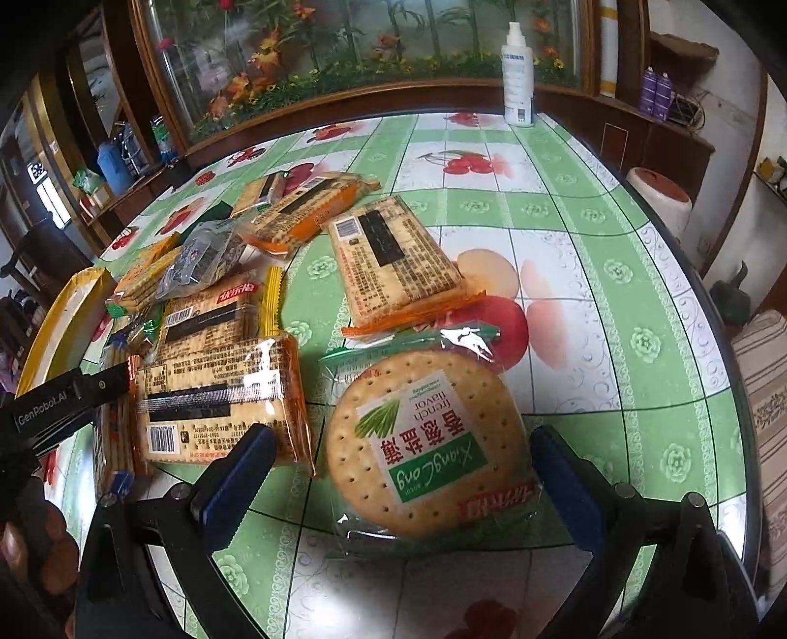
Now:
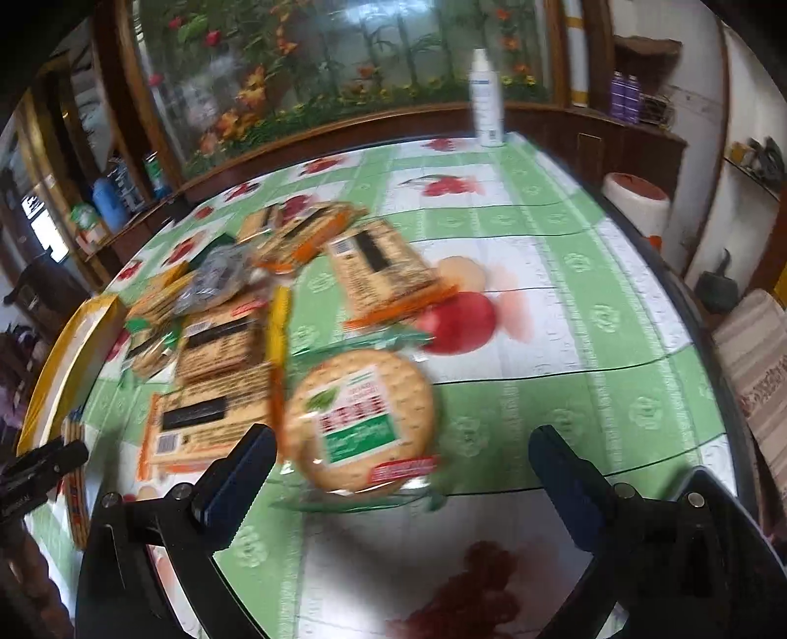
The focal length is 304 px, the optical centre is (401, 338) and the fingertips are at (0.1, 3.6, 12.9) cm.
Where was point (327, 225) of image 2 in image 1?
[332, 199]
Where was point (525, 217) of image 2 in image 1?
[558, 210]
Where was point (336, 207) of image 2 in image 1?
[344, 179]
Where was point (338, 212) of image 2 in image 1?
[346, 184]
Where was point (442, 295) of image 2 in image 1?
[466, 300]
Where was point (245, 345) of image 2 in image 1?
[233, 338]
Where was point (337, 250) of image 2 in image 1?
[342, 232]
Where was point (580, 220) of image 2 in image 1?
[621, 221]
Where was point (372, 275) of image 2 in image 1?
[380, 269]
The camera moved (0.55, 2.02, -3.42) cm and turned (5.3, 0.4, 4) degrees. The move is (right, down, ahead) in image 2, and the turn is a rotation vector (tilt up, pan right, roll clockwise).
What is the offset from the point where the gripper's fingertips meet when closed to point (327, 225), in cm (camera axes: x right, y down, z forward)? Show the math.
Match in image 1: (332, 199)
Lens distortion: too large to triangulate
Depth ≈ 27.4 cm
Right of the camera ≈ -7.2 cm
Down from the camera ≈ -10.9 cm
From the fingertips = (right, down, depth) − fingertips = (-7.2, -10.9, 27.4) − (0.1, 3.6, 12.9) = (-7.3, -14.5, 14.5) cm
Would the fingertips close on that exact spot? no
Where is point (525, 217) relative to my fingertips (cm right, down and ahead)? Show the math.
Match in image 1: (558, 210)
Lens distortion: too large to triangulate
Depth ≈ 26.1 cm
Right of the camera ≈ 12.0 cm
Down from the camera ≈ -11.7 cm
From the fingertips = (right, down, depth) − fingertips = (12.0, -11.7, 26.1) − (0.1, 3.6, 12.9) = (11.9, -15.3, 13.2) cm
Would the fingertips close on that exact spot? no
